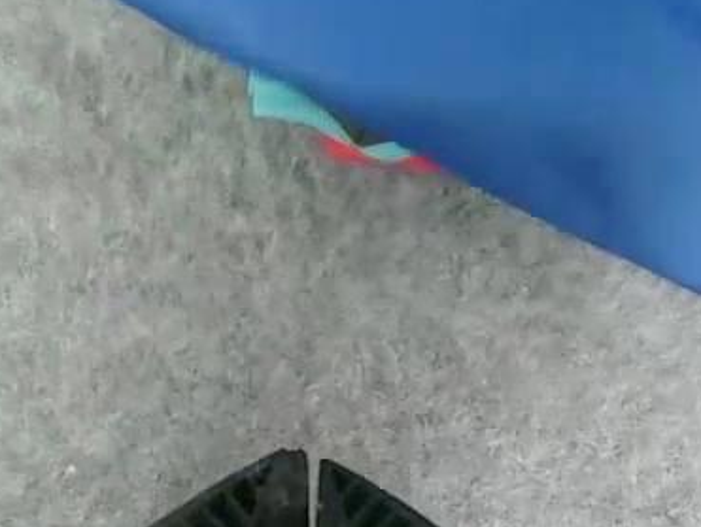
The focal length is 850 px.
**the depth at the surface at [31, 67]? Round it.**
about 9 in

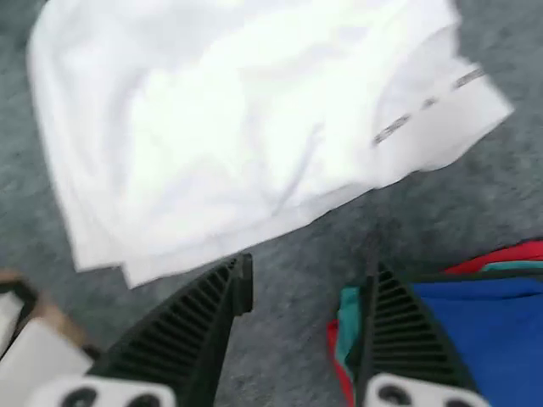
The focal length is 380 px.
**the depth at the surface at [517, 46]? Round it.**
about 8 in

